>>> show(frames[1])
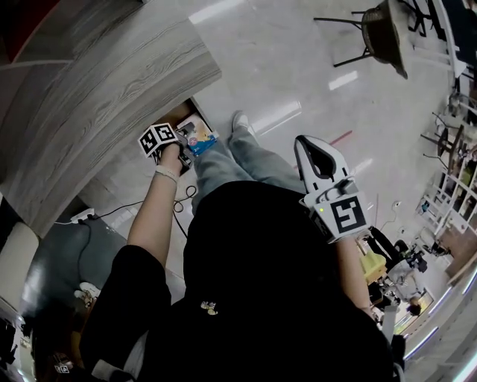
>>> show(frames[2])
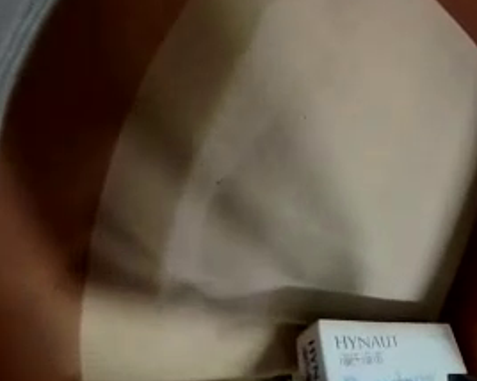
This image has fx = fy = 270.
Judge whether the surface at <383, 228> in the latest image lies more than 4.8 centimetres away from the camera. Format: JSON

{"answer": true}

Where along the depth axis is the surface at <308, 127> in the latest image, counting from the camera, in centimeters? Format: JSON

{"answer_cm": 9.9}

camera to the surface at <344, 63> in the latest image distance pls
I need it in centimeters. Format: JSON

{"answer_cm": 10.0}

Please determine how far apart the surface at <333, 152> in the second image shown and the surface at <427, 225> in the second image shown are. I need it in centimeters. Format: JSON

{"answer_cm": 6.7}

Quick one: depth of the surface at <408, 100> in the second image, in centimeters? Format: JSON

{"answer_cm": 10.6}

